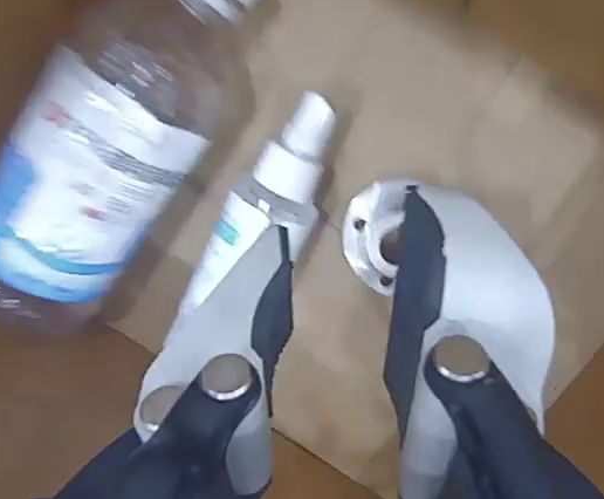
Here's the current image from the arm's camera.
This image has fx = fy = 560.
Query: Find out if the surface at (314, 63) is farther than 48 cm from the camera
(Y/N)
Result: N.
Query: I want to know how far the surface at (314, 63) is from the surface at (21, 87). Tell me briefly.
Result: The Euclidean distance from the surface at (314, 63) to the surface at (21, 87) measures 12.5 cm.
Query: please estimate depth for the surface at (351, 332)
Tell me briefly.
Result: Looking through the camera, the surface at (351, 332) is about 27.9 cm away.
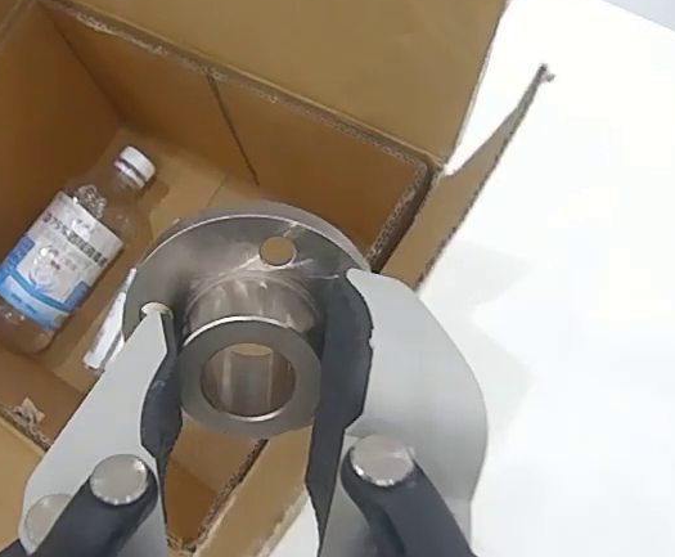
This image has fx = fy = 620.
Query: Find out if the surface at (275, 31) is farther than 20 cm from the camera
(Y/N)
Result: Y.
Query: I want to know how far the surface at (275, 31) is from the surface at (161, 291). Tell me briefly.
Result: The Euclidean distance from the surface at (275, 31) to the surface at (161, 291) measures 23.8 cm.
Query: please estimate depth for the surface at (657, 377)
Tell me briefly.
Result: Looking through the camera, the surface at (657, 377) is about 44.3 cm away.
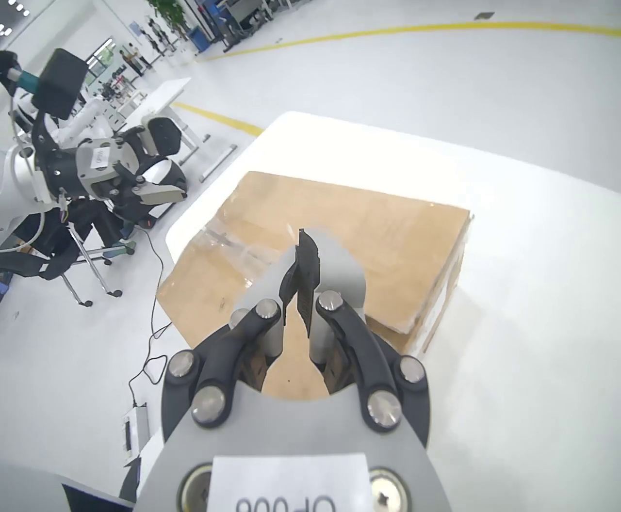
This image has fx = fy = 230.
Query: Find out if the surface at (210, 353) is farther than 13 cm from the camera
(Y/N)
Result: N.
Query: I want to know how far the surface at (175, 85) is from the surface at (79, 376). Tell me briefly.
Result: The Euclidean distance from the surface at (175, 85) to the surface at (79, 376) measures 228.5 cm.
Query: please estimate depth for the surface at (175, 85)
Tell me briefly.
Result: Looking through the camera, the surface at (175, 85) is about 177.9 cm away.
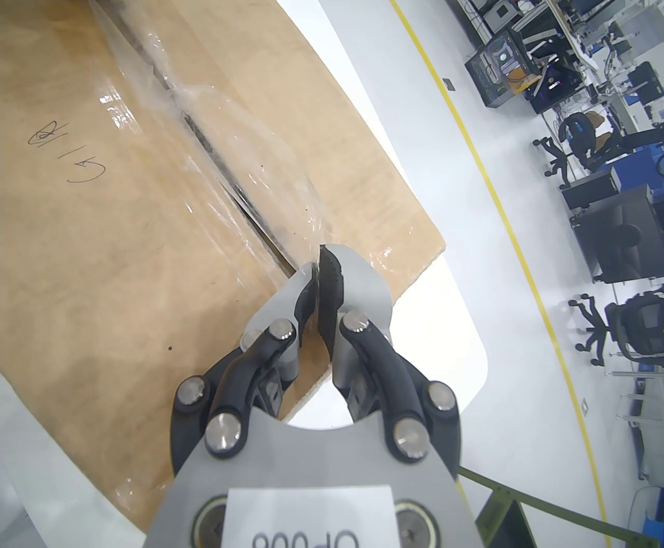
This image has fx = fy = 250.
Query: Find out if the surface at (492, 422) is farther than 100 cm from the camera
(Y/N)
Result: Y.
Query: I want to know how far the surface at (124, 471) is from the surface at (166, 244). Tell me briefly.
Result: The Euclidean distance from the surface at (124, 471) to the surface at (166, 244) measures 9.5 cm.
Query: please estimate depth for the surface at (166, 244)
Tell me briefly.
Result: Looking through the camera, the surface at (166, 244) is about 11.7 cm away.
